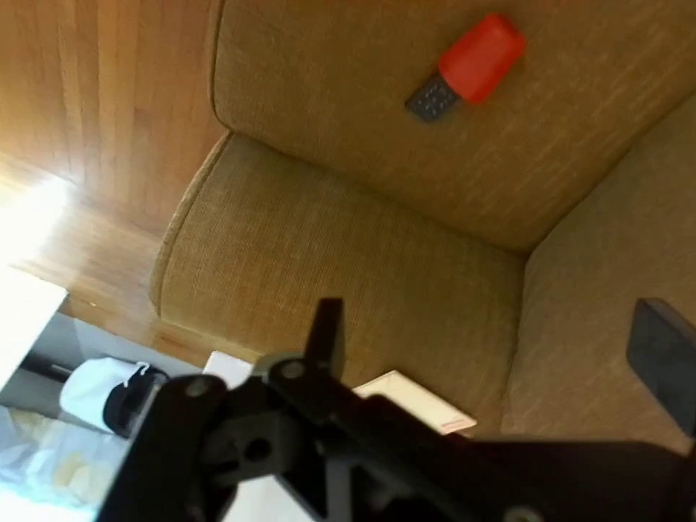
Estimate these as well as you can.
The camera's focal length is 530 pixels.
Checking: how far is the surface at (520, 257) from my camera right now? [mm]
930
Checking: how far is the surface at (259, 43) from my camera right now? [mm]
721
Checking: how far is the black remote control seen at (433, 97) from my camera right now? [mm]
704
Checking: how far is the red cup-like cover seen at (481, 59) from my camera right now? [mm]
612
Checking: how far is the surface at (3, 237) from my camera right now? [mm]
2406
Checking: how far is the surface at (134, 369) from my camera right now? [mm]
3082
